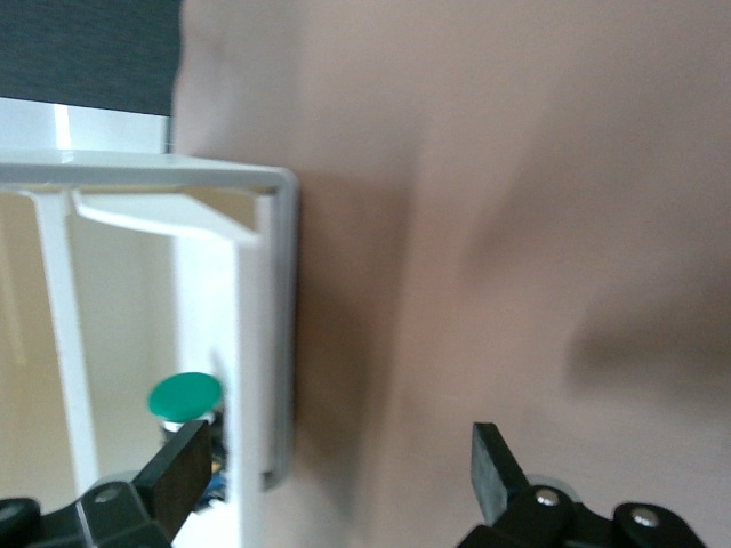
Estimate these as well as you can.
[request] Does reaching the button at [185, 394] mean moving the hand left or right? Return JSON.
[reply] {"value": "left"}
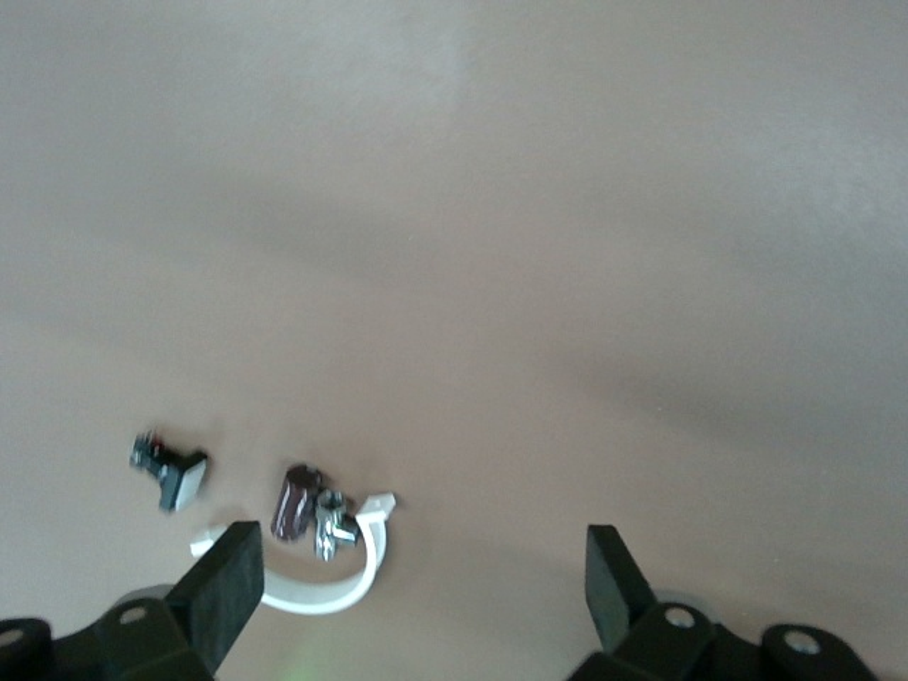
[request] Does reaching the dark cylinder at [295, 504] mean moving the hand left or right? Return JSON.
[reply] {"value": "left"}
